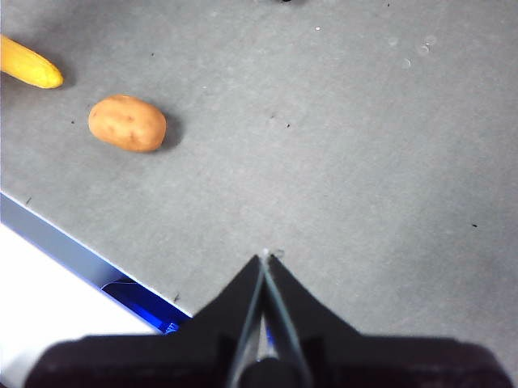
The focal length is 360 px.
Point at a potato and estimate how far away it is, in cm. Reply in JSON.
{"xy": [125, 121], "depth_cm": 41.1}
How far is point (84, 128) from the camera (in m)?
0.469
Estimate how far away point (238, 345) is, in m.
0.076
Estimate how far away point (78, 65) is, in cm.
49.9
